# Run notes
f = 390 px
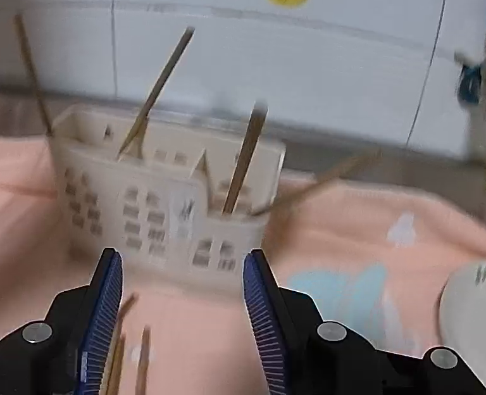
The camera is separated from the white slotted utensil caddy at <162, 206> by 0.296 metres.
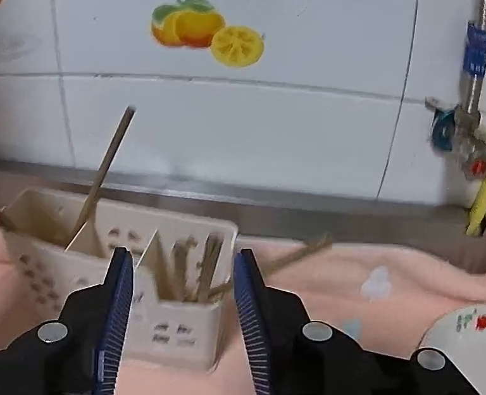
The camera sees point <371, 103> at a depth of 0.336 metres.
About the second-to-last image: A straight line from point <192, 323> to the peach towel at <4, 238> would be 0.228 metres long.
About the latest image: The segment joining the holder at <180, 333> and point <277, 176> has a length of 0.178 metres.
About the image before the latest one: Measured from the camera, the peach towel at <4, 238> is 0.370 metres away.
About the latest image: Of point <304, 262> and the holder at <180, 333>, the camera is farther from point <304, 262>.
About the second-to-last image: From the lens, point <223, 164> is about 0.335 metres away.
